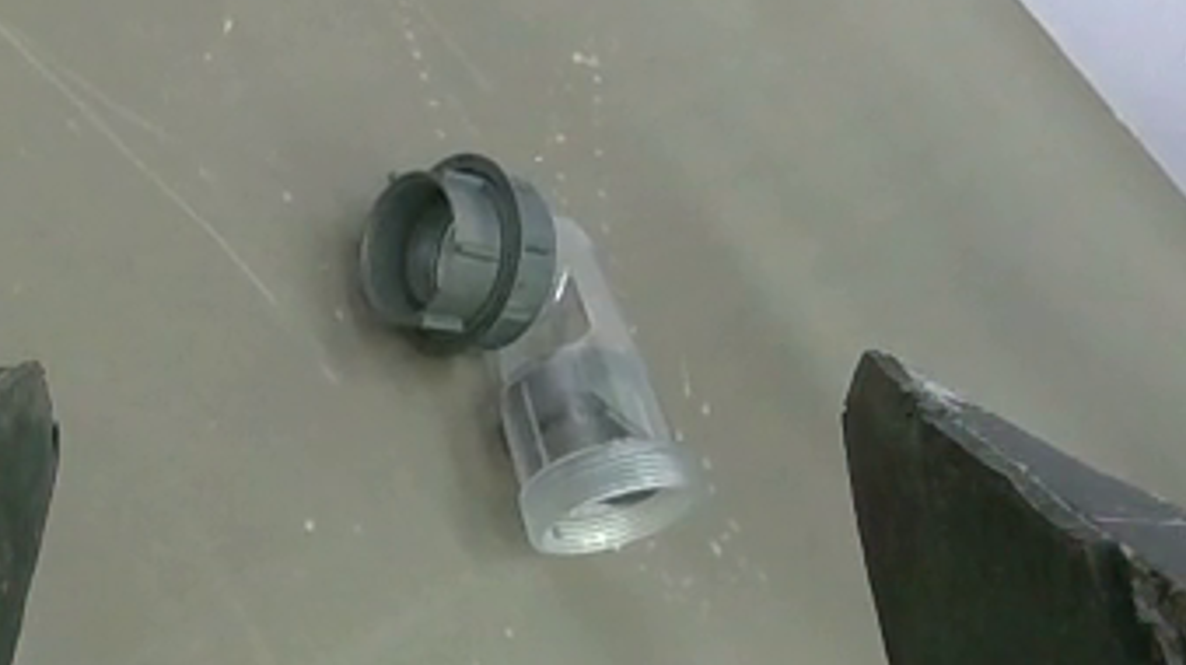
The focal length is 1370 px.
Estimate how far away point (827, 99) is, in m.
0.656
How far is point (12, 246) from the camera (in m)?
0.438
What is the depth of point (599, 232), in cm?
54.8
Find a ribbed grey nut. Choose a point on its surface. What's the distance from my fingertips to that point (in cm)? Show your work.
Where the fingertips would meet: at (442, 395), depth ≈ 14.9 cm
Ribbed grey nut: at (460, 236), depth ≈ 43.6 cm
Forward = object depth − fingertip depth = 43.6 − 14.9 = 28.7 cm
Right of the fingertips ≈ 0.7 cm
Down from the fingertips ≈ -1.4 cm
Total distance = √(forward² + right² + down²) = √(28.7² + 0.7² + (-1.4)²) = 28.7 cm
